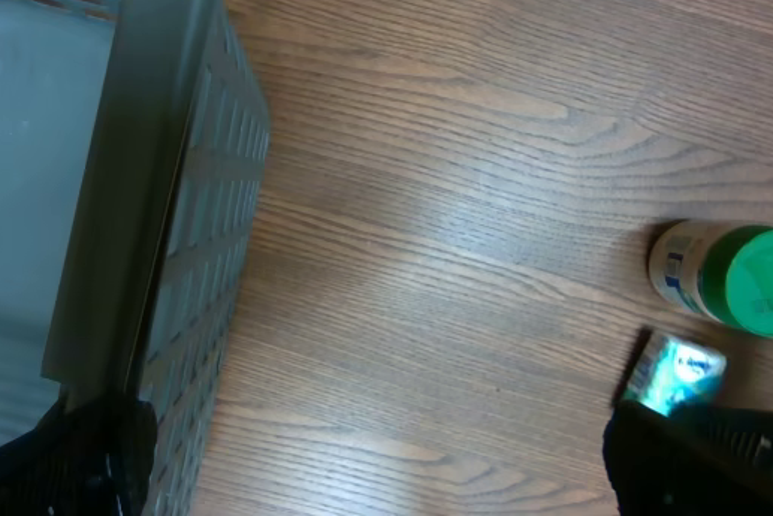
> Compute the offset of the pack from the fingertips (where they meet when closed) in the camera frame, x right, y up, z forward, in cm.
(22.7, -6.2, 26.9)
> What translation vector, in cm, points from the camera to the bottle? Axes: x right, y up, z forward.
(22.9, -1.8, 28.6)
